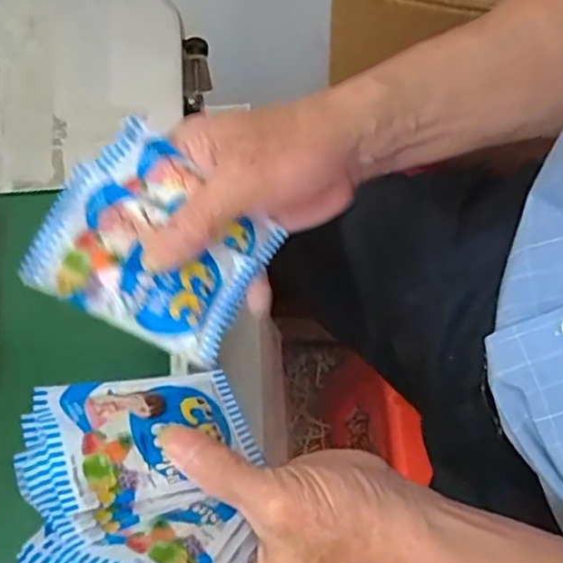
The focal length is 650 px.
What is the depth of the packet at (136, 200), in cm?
33.8
